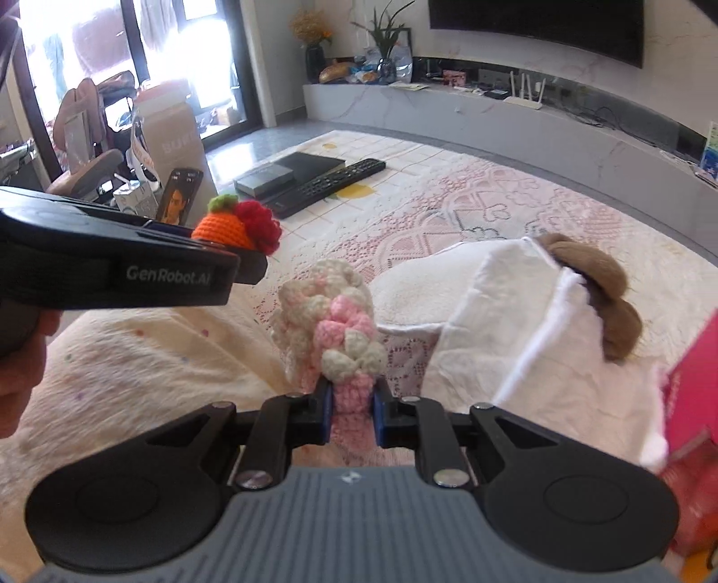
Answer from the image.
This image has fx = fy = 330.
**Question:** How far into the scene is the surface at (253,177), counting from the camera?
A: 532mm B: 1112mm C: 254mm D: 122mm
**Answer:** A

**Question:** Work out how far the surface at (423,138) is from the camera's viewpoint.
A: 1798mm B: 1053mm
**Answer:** A

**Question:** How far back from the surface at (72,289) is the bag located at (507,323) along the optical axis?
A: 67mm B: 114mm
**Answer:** B

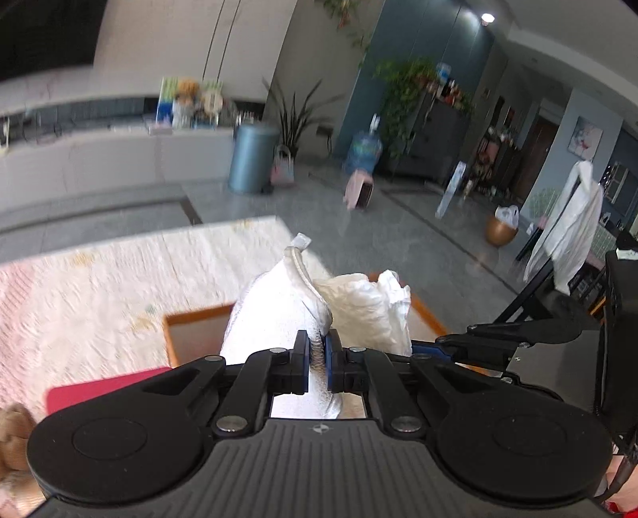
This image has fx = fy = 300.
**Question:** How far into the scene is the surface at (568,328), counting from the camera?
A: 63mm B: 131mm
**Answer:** B

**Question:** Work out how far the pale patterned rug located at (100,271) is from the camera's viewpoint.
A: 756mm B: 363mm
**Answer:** B

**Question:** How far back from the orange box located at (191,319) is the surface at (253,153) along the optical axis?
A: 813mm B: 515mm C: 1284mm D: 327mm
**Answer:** C

